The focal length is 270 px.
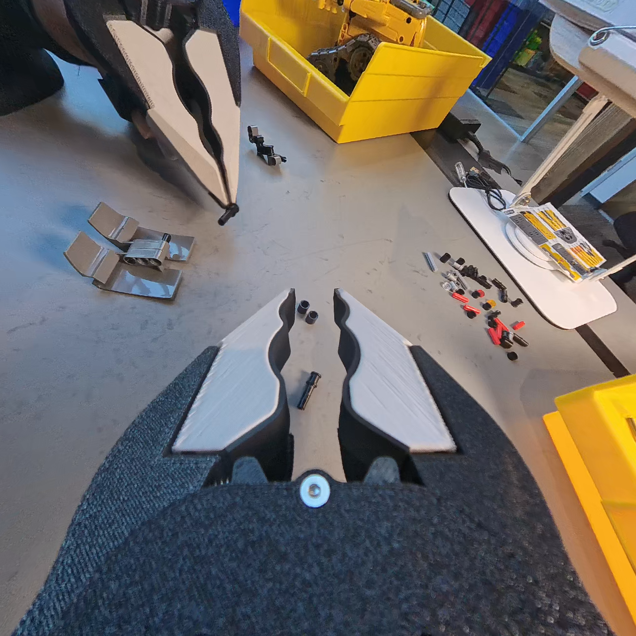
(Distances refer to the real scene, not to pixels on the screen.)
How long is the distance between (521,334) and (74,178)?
0.403 meters

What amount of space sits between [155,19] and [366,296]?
0.733 feet

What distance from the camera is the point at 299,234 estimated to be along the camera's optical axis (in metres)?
0.238

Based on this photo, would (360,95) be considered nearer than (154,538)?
No

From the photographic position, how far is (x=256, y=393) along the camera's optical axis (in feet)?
0.250

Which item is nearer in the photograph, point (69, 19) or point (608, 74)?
point (69, 19)

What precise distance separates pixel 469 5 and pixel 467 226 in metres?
5.412

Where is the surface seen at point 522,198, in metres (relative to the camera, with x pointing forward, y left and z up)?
(0.372, -0.285, 0.167)

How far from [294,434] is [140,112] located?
21.4 cm

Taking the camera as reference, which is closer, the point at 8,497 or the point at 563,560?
the point at 563,560

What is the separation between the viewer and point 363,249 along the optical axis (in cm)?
25.5

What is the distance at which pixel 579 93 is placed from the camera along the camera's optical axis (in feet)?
12.267

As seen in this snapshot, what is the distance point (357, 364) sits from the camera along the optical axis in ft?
0.302

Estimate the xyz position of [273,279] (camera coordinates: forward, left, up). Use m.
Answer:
(0.205, 0.034, 0.030)

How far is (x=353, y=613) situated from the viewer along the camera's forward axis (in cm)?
3.8

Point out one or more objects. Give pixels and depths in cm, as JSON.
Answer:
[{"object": "scuffed grey table", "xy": [344, 220], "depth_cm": 26.8}]

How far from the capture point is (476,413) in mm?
71

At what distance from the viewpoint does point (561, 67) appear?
416.5 centimetres
